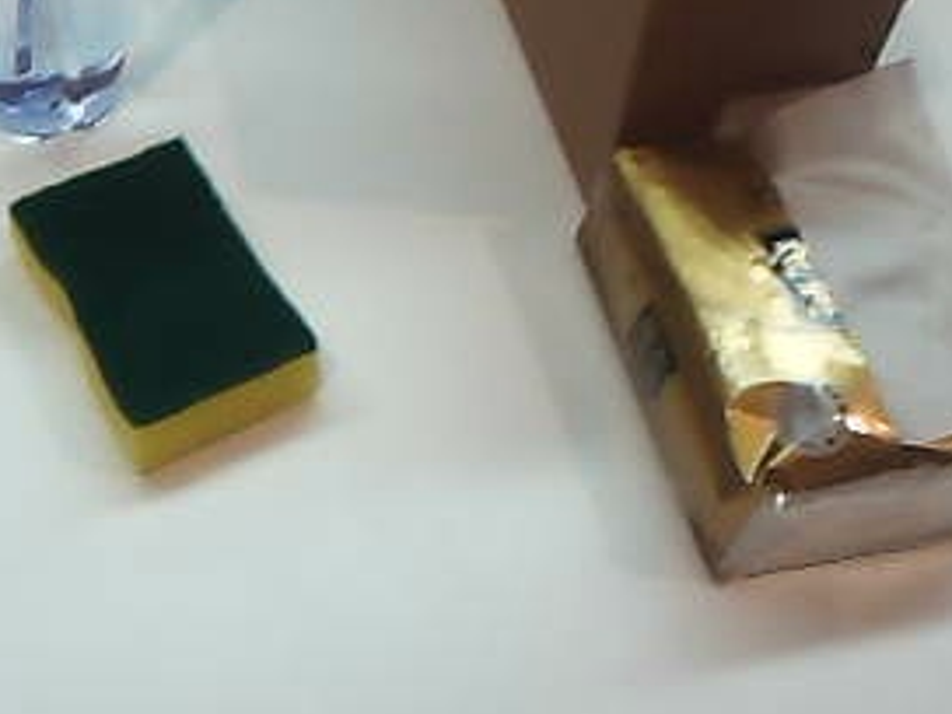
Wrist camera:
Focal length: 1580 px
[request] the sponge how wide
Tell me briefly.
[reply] About 6.5 cm.
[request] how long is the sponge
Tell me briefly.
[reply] My estimate is 10.6 cm.
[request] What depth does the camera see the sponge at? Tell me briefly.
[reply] It's roughly 52.3 cm from the lens.
